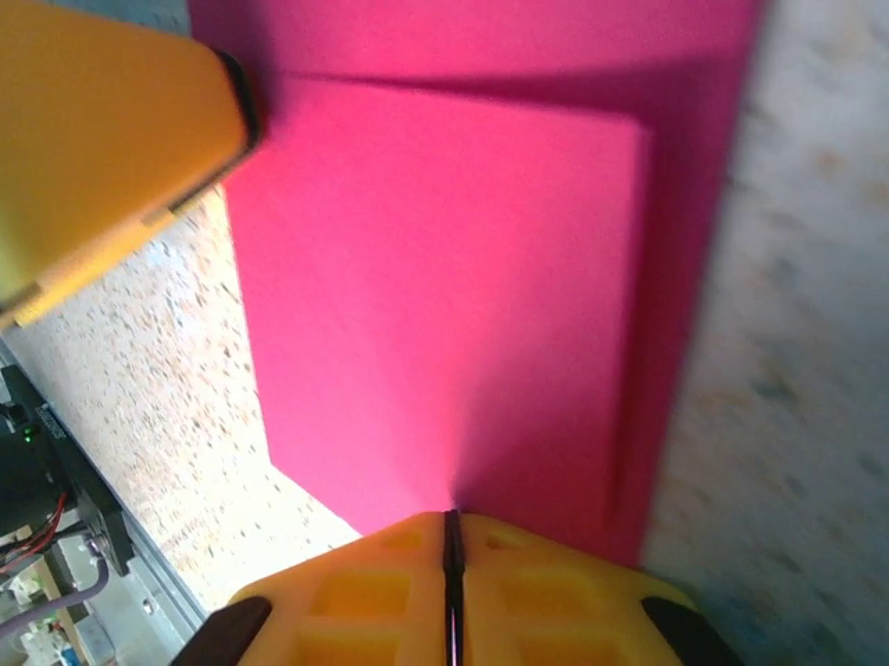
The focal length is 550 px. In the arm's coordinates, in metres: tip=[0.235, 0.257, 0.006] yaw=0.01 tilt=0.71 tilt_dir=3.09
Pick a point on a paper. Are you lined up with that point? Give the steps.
Paper: pixel (445, 279)
Spot straight below the gripper: (460, 535)
Gap right in the picture ~ 0.000 m
Gap up in the picture ~ 0.047 m
Picture right, in the arm's axes = (cos(yaw), sin(yaw)) = (cos(0.01), sin(0.01)) = (1.000, 0.010)
Picture up, in the arm's axes = (-sin(yaw), cos(yaw)) = (-0.010, 1.000)
Move = gap right * picture right + gap up * picture up = 0.000 * (1.000, 0.010) + 0.047 * (-0.010, 1.000) = (0.000, 0.047) m
New position = tip + move = (0.235, 0.257) + (0.000, 0.047) = (0.235, 0.304) m
Distance to move = sqrt(0.000**2 + 0.047**2) = 0.047 m
Lined up (within 0.02 m)? 0.047 >= 0.02, so no
